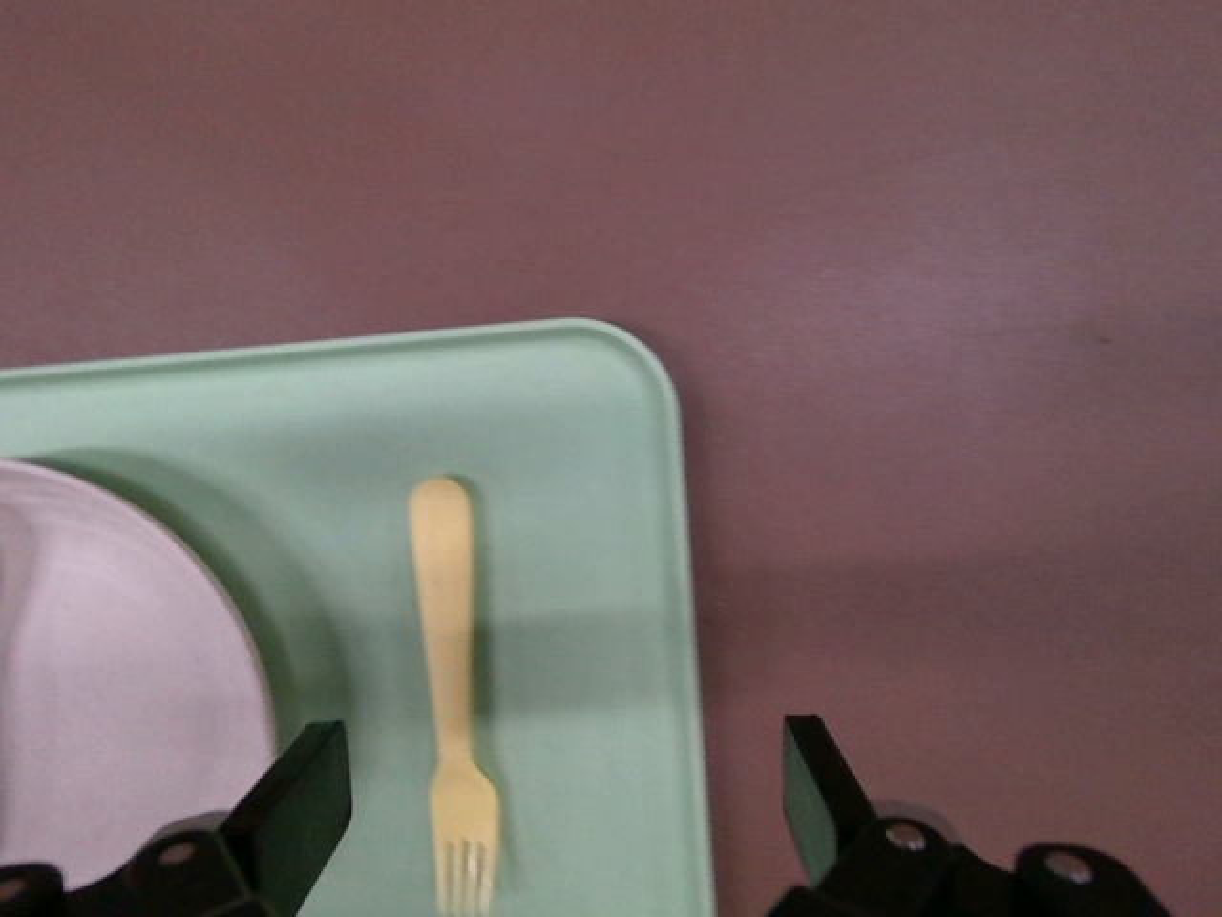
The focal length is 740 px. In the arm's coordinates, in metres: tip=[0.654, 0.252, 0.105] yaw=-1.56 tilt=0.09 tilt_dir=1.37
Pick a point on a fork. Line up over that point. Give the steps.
Fork: pixel (464, 803)
Where the gripper would land: (607, 605)
Gap right in the picture ≈ -0.053 m
Gap up in the picture ≈ -0.073 m
Picture right, in the arm's axes = (cos(yaw), sin(yaw)) = (cos(-1.56), sin(-1.56)) = (0.011, -1.000)
Picture up, in the arm's axes = (-sin(yaw), cos(yaw)) = (1.000, 0.011)
Move = gap right · picture right + gap up · picture up = -0.053 · (0.011, -1.000) + (-0.073) · (1.000, 0.011) = (-0.074, 0.052) m
New position = tip + move = (0.654, 0.252) + (-0.074, 0.052) = (0.580, 0.304) m
Distance to move = √((-0.074)² + 0.052²) = 0.090 m
Lined up before moving (within 0.02 m)? 0.090 ≥ 0.02, so no
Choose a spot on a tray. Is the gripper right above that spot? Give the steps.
Tray: pixel (277, 457)
Where the gripper would land: (607, 605)
Gap right in the picture ≈ -0.117 m
Gap up in the picture ≈ 0.052 m
Picture right, in the arm's axes = (cos(yaw), sin(yaw)) = (cos(-1.56), sin(-1.56)) = (0.011, -1.000)
Picture up, in the arm's axes = (-sin(yaw), cos(yaw)) = (1.000, 0.011)
Move = gap right · picture right + gap up · picture up = -0.117 · (0.011, -1.000) + 0.052 · (1.000, 0.011) = (0.051, 0.118) m
New position = tip + move = (0.654, 0.252) + (0.051, 0.118) = (0.705, 0.370) m
Distance to move = √(0.051² + 0.118²) = 0.129 m
Lined up (within 0.02 m)? 0.129 ≥ 0.02, so no
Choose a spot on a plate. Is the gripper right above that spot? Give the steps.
Plate: pixel (138, 730)
Where the gripper would land: (607, 605)
Gap right in the picture ≈ -0.178 m
Gap up in the picture ≈ -0.050 m
Picture right, in the arm's axes = (cos(yaw), sin(yaw)) = (cos(-1.56), sin(-1.56)) = (0.011, -1.000)
Picture up, in the arm's axes = (-sin(yaw), cos(yaw)) = (1.000, 0.011)
Move = gap right · picture right + gap up · picture up = -0.178 · (0.011, -1.000) + (-0.050) · (1.000, 0.011) = (-0.052, 0.177) m
New position = tip + move = (0.654, 0.252) + (-0.052, 0.177) = (0.602, 0.429) m
Distance to move = √((-0.052)² + 0.177²) = 0.184 m
Lined up (within 0.02 m)? 0.184 ≥ 0.02, so no
